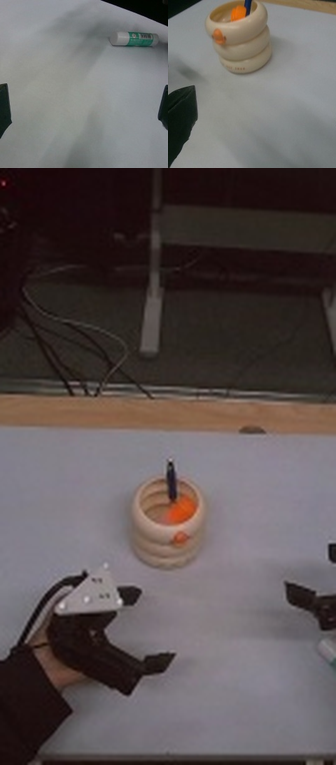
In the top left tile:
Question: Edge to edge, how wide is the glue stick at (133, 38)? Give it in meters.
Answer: 0.024

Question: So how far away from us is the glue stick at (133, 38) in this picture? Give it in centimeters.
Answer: 28.1

